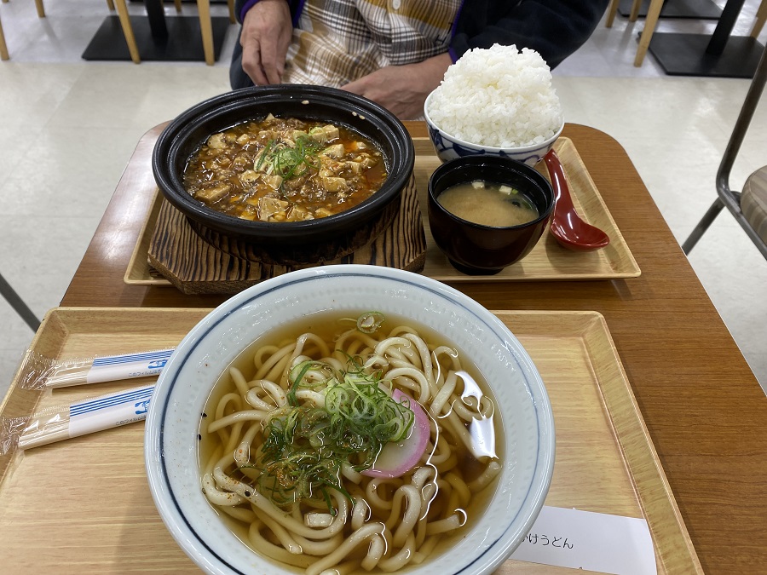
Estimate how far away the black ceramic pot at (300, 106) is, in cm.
52.9
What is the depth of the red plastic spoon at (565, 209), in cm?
55.2
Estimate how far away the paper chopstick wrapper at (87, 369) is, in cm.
42.4
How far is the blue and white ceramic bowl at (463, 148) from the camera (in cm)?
56.4
